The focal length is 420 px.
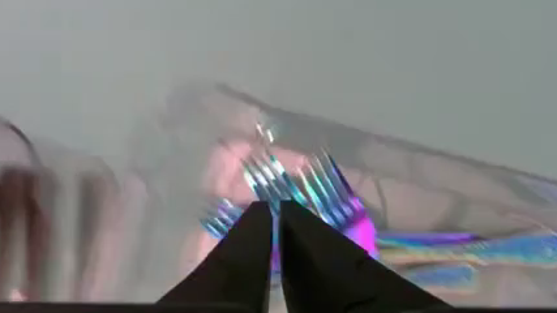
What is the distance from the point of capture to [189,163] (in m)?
0.285

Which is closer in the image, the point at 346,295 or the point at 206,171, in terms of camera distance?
the point at 346,295

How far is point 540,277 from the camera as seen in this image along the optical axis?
0.891 ft

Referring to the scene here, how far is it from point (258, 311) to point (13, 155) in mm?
300

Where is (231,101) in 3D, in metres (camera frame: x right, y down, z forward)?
(-0.033, -0.038, 0.287)

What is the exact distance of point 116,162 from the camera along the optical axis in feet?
0.939

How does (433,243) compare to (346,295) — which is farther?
(433,243)

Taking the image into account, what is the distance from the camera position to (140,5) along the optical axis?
0.295 metres

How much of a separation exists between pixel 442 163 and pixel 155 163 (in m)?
0.188

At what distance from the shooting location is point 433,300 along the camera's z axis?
6.4cm

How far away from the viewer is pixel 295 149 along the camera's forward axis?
0.929 ft

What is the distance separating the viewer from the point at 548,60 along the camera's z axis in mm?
282

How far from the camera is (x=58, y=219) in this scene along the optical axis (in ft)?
0.930

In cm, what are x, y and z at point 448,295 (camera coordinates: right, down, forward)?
(10.2, 8.5, 27.2)

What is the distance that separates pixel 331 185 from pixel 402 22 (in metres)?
0.118

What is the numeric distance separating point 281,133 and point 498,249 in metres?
0.151

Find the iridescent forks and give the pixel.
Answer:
(342, 210)
